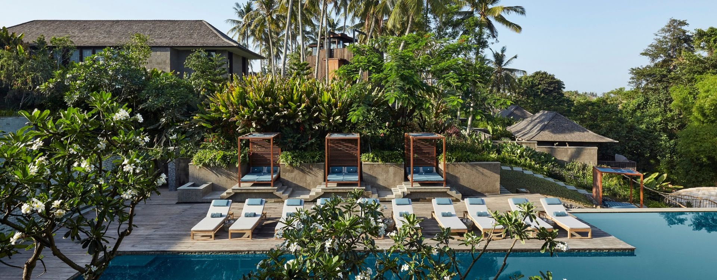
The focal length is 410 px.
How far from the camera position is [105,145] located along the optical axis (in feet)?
11.1

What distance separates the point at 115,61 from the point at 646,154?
2891cm

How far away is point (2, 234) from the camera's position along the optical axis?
2898 mm

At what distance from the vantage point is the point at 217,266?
326 inches

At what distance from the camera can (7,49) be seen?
1566 centimetres

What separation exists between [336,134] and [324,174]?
1.41m

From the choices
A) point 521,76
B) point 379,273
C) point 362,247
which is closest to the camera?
point 379,273

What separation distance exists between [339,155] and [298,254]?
10.2 metres

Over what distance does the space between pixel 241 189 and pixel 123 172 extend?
10030 millimetres

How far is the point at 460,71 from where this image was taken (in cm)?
1524

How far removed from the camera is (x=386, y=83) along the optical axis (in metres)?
14.5

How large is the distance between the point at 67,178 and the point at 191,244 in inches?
260

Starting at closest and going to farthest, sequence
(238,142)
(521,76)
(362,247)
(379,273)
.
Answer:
(379,273) → (362,247) → (238,142) → (521,76)

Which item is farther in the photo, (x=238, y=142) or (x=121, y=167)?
(x=238, y=142)

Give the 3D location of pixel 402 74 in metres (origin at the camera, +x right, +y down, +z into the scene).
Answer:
(1.49, -2.21, 13.91)

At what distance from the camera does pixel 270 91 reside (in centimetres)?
1486

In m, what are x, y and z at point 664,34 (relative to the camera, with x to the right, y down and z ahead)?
(31.30, -10.76, 42.25)

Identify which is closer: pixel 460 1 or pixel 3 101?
pixel 3 101

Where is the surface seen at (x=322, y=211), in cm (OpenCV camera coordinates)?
(-37, 73, 425)

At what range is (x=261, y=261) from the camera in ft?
11.3

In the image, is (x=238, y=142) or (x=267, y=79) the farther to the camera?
(x=267, y=79)

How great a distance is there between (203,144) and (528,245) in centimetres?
1109

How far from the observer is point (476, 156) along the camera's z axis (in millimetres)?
14391
